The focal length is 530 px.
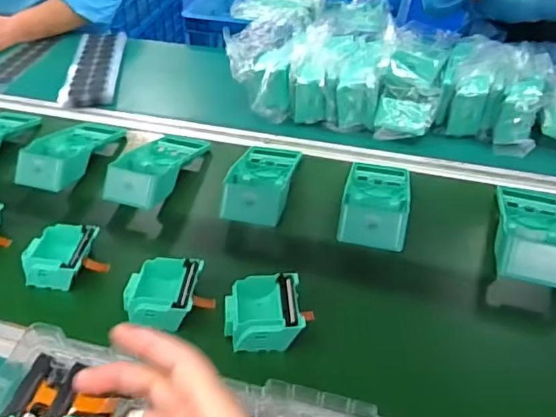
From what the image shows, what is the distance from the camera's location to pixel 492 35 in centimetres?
119.4

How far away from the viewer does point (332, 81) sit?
87.3 centimetres

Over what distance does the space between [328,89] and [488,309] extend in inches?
16.61

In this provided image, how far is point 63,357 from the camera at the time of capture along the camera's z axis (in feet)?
1.473

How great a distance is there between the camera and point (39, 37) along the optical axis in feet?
3.912

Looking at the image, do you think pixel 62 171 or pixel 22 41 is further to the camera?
pixel 22 41

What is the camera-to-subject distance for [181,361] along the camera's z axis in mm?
293

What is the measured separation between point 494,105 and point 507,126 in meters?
0.041

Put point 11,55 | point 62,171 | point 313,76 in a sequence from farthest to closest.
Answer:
point 11,55 > point 313,76 > point 62,171

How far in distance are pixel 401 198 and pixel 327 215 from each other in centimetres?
10.4

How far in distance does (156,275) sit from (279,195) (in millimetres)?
190

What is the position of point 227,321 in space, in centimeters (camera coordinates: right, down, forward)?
(-5.3, 11.8, 55.9)

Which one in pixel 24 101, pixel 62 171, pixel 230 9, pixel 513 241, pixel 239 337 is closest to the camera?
pixel 239 337

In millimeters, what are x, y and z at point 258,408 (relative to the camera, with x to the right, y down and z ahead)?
(-16, 159, 426)

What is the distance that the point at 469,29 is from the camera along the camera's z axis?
1.250 meters

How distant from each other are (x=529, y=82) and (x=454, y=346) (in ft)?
1.531

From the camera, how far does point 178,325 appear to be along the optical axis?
56.9 cm

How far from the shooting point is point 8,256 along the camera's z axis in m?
0.671

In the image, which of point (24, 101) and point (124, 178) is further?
point (24, 101)

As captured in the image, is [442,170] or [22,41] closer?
[442,170]

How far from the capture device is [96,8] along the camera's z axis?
1.223 m

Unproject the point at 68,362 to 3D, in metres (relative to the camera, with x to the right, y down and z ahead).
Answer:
(-0.179, 0.132, 0.447)

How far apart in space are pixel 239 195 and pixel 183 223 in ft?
0.325
